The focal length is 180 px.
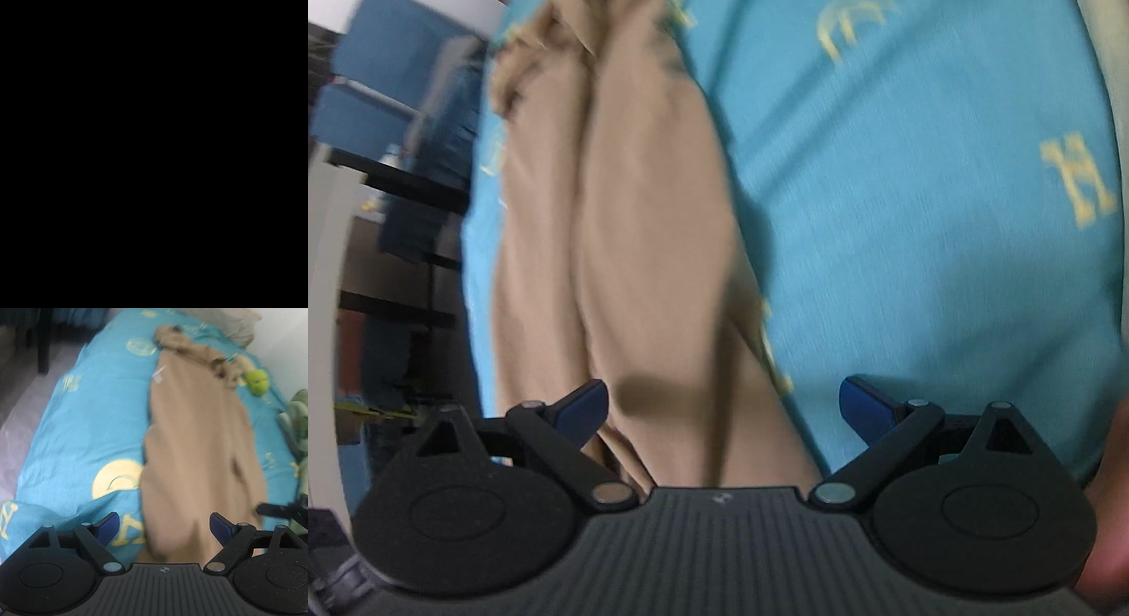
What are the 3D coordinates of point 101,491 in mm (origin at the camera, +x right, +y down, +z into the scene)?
(-70, 39, 226)

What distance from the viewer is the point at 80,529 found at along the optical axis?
90 millimetres

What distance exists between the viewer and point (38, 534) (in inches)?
2.99

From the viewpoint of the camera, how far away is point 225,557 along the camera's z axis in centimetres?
6.1

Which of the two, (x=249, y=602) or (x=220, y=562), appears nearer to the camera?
(x=249, y=602)

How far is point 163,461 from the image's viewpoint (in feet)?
0.831

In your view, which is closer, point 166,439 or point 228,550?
point 228,550

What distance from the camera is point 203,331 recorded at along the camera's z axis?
2.366 feet

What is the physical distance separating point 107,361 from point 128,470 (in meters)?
0.275

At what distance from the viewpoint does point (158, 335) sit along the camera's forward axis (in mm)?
434

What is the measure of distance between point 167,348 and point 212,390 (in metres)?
0.179

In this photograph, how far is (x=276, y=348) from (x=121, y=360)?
4.796 ft

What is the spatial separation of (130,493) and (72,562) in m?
0.180

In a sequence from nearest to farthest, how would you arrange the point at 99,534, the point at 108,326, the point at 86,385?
the point at 99,534 → the point at 86,385 → the point at 108,326

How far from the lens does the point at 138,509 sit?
0.229 meters

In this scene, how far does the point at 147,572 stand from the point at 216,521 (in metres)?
0.084

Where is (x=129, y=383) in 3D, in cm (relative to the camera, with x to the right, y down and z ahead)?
(-5.2, -16.2, 33.6)

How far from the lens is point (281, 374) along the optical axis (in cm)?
96.5

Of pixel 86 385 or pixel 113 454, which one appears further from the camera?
pixel 86 385

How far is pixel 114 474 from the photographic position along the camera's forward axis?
244 mm

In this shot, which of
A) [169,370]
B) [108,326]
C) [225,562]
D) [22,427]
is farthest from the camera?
[22,427]

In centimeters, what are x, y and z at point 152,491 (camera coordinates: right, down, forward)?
(-0.2, 3.9, 23.2)

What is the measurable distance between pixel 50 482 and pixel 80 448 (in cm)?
6.7
